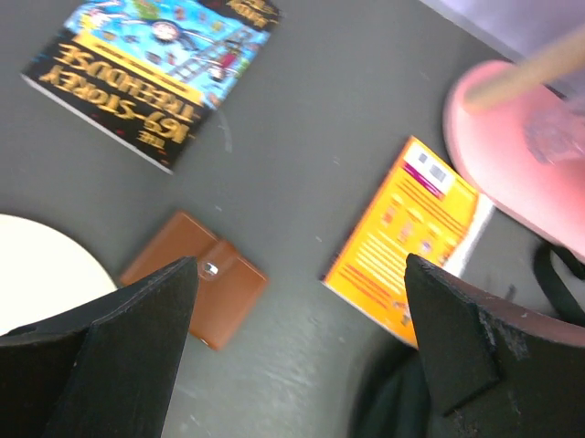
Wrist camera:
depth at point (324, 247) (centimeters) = 36.7
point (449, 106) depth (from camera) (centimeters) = 41.8
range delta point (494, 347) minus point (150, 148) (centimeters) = -22.2
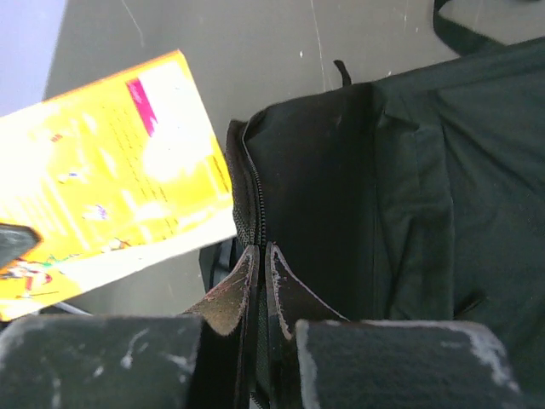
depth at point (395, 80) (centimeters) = 34.5
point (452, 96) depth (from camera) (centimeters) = 32.5
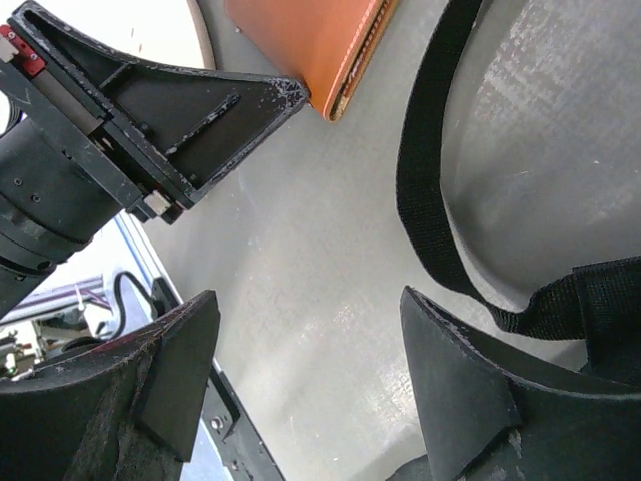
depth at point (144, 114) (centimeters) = 17.7
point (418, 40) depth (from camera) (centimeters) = 16.3
